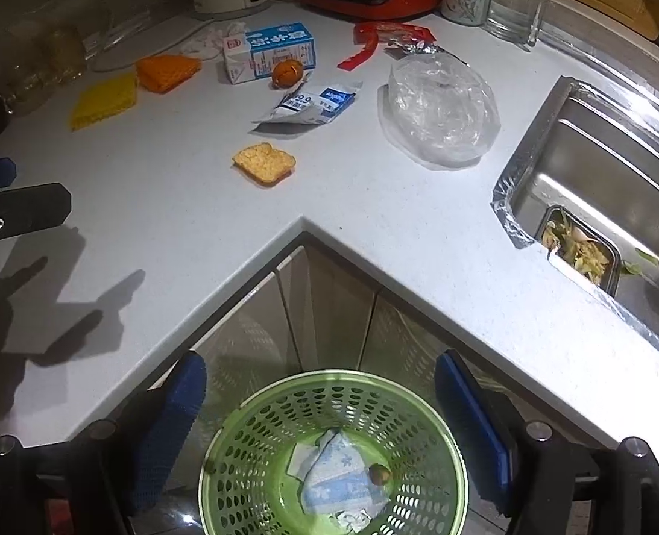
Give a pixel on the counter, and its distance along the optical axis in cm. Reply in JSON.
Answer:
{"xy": [211, 237], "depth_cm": 27.4}

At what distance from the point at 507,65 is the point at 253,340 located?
49.3 centimetres

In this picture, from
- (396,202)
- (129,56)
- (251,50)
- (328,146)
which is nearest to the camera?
(396,202)

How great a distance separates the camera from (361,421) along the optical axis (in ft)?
1.641

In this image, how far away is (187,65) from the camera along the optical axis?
40.1cm

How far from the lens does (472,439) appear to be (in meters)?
0.084

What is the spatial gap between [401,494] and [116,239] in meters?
0.509

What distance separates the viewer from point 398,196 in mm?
294

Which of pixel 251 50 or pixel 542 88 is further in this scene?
pixel 542 88

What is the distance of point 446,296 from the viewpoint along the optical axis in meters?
0.246

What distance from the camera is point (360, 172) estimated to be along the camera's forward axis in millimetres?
308

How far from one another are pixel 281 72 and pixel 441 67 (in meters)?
0.171

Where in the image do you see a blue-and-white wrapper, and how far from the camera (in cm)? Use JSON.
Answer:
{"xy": [335, 484], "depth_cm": 51.6}

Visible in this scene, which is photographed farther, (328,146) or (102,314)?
(328,146)

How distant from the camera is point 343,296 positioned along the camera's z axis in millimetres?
359

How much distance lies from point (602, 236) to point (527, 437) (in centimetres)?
62.5

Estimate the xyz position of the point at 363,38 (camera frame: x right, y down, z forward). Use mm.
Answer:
(50, -319, 446)

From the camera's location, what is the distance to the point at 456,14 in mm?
497

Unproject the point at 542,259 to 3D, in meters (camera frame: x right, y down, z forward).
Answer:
(0.169, -0.005, 0.260)
